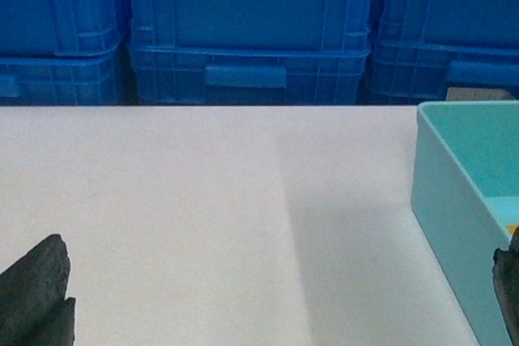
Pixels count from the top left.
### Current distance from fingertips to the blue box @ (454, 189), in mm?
About 313 mm

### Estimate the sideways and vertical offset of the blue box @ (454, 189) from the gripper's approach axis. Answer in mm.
Right: 141 mm / down: 162 mm

